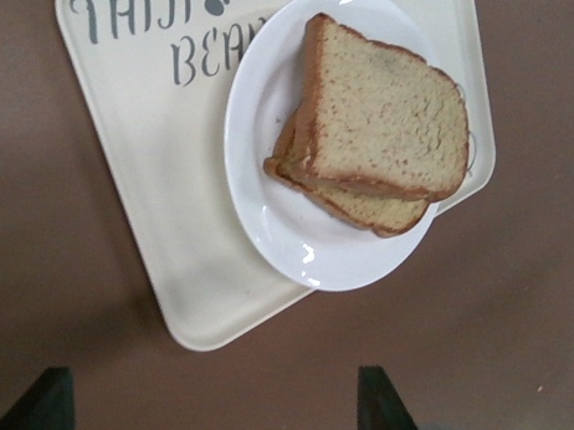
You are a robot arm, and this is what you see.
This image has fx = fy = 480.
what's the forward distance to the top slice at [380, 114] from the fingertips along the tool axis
Looks like 17.3 cm.
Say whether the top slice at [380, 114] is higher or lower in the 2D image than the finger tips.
The top slice at [380, 114] is higher in the 2D image.
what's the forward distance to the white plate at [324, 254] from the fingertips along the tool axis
Looks like 21.6 cm.
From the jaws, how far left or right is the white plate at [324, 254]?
I'd say 7.1 cm to the right.
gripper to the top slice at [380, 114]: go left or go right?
From what I can see, right.
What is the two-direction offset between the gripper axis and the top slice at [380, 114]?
Move the gripper 10.1 cm to the right and 10.2 cm up.
